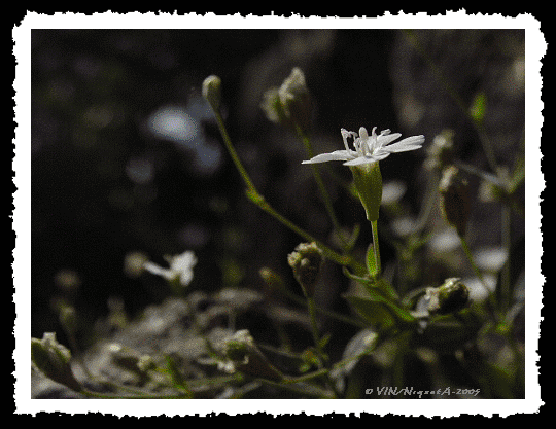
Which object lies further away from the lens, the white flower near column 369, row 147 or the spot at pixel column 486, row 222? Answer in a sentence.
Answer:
In terms of distance to the camera, between the white flower near column 369, row 147 and the spot at pixel column 486, row 222 the larger belongs to the spot at pixel column 486, row 222.
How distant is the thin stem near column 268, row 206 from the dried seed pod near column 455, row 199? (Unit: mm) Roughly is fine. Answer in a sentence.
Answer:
The Euclidean distance from the dried seed pod near column 455, row 199 to the thin stem near column 268, row 206 measures 20 mm.
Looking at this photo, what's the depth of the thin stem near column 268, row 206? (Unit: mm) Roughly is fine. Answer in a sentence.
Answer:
From where the picture was taken, the thin stem near column 268, row 206 is about 87 mm away.
